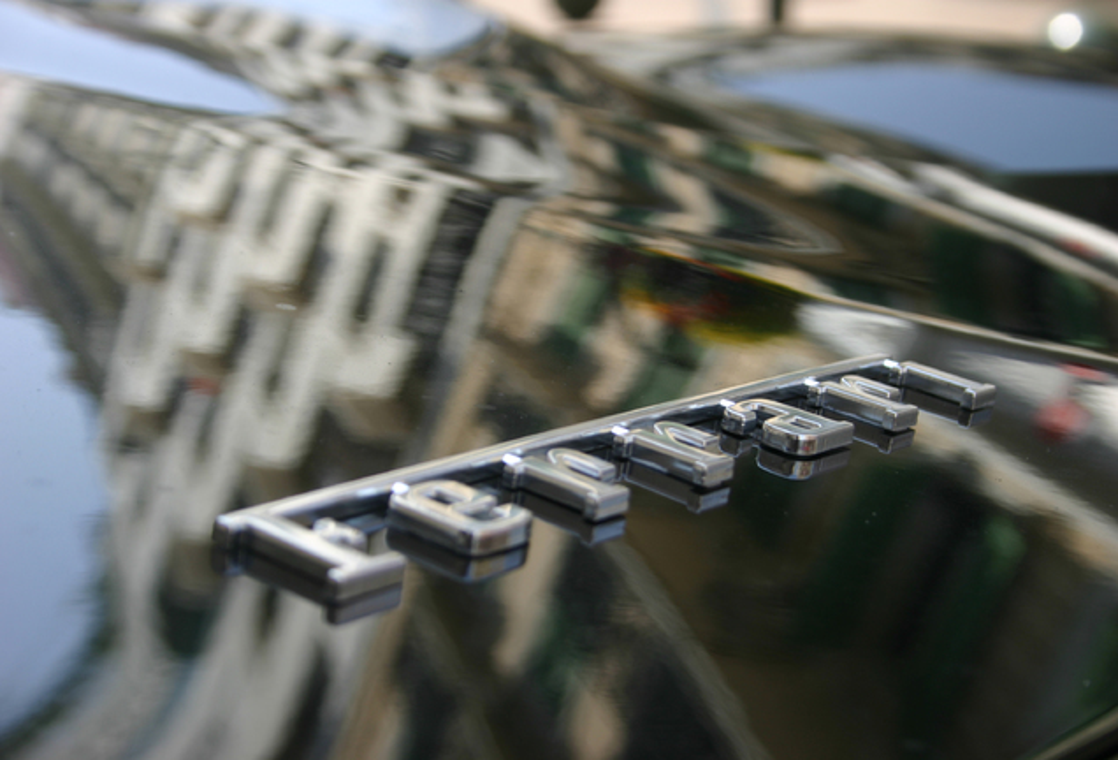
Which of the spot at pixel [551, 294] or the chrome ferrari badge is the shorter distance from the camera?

The chrome ferrari badge

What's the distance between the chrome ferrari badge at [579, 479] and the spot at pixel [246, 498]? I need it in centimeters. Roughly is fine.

Roughly 5 cm

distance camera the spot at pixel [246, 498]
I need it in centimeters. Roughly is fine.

Roughly 28 cm

